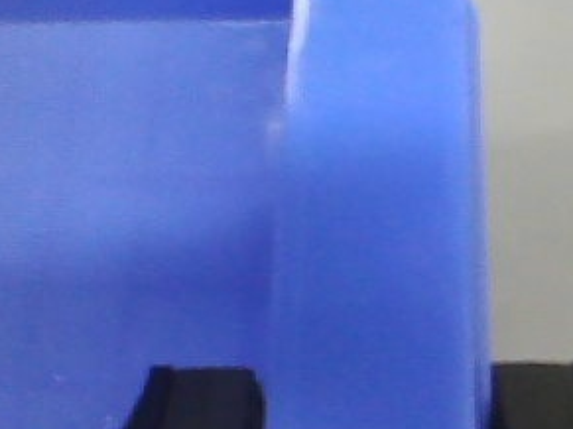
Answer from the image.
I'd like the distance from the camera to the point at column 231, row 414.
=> About 10.3 centimeters from the camera.
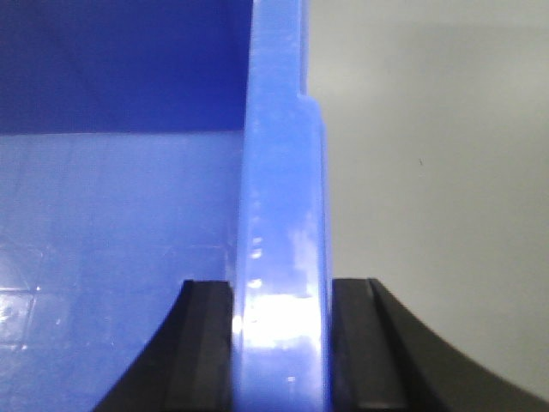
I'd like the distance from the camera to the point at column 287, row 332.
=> About 9.0 centimeters from the camera.
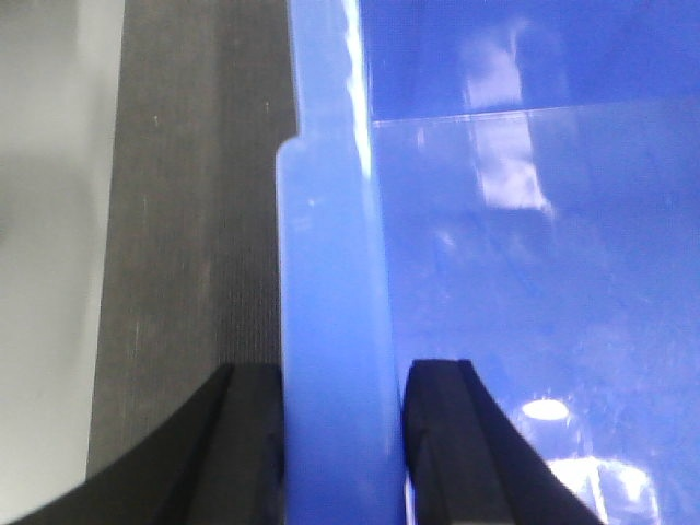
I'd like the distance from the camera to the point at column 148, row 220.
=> About 36.4 centimeters from the camera.
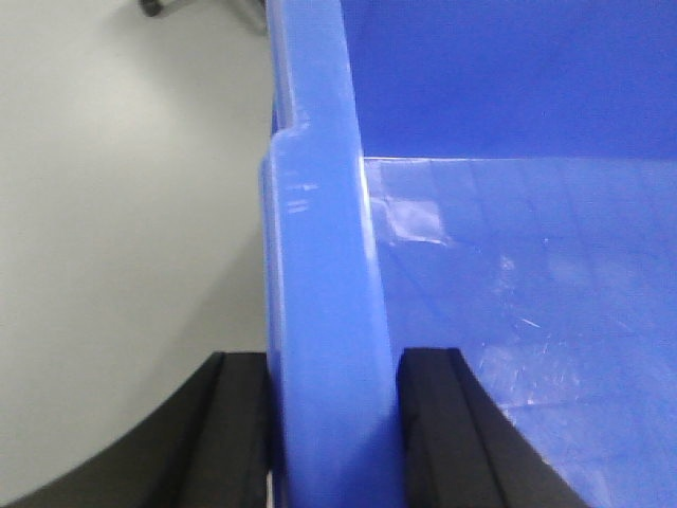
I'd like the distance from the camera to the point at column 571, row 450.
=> About 27.4 centimeters from the camera.
